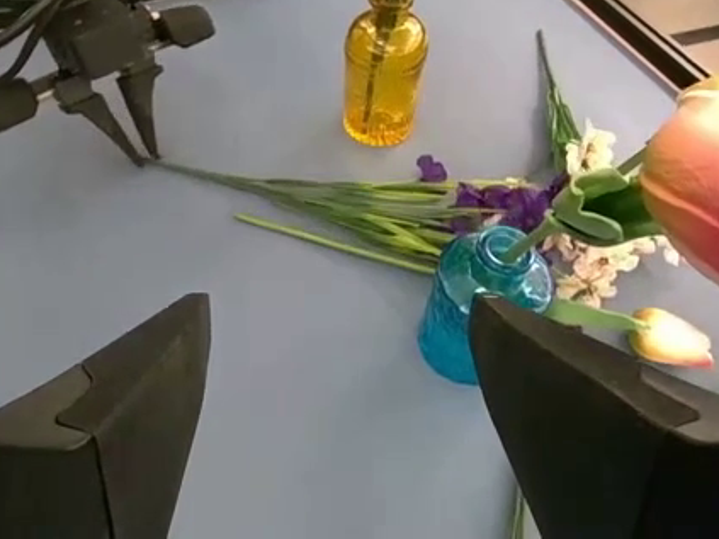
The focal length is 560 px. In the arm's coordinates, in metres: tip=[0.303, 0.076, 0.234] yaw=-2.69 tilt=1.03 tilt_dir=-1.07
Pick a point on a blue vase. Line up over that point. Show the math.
Blue vase: at (471, 269)
Where the gripper would land: (357, 538)
Error right in the picture: about 0.068 m
Error up in the picture: about 0.114 m
Picture right, in the arm's axes = (cos(yaw), sin(yaw)) = (cos(-2.69), sin(-2.69)) = (-0.900, -0.436)
Picture up, in the arm's axes = (-sin(yaw), cos(yaw)) = (0.436, -0.900)
Move = error right * picture right + error up * picture up = 0.068 * (-0.900, -0.436) + 0.114 * (0.436, -0.900) = (-0.011, -0.132) m
New position = tip + move = (0.303, 0.076) + (-0.011, -0.132) = (0.292, -0.056) m
Distance to move = sqrt((-0.011)^2 + (-0.132)^2) = 0.132 m
Lined up before the move (within 0.02 m)? 0.132 >= 0.02, so no
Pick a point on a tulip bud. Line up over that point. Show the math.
Tulip bud: at (668, 342)
Where the gripper would land: (357, 538)
Error right in the picture: about 0.199 m
Error up in the picture: about 0.103 m
Picture right, in the arm's axes = (cos(yaw), sin(yaw)) = (cos(-2.69), sin(-2.69)) = (-0.900, -0.436)
Picture up, in the arm's axes = (-sin(yaw), cos(yaw)) = (0.436, -0.900)
Move = error right * picture right + error up * picture up = 0.199 * (-0.900, -0.436) + 0.103 * (0.436, -0.900) = (-0.134, -0.179) m
New position = tip + move = (0.303, 0.076) + (-0.134, -0.179) = (0.169, -0.103) m
Distance to move = sqrt((-0.134)^2 + (-0.179)^2) = 0.224 m
Lined up before the move (within 0.02 m)? 0.224 >= 0.02, so no
